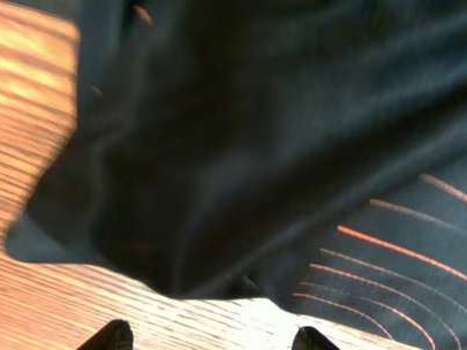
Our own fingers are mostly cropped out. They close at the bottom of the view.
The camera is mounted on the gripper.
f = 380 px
(1) Gripper aimed at the fabric near (319, 157), within 30 mm?
Solution: no
(2) By how much should the gripper move forward to bring its tips level with the fabric near (319, 157) (millimeters)?
Solution: 33 mm
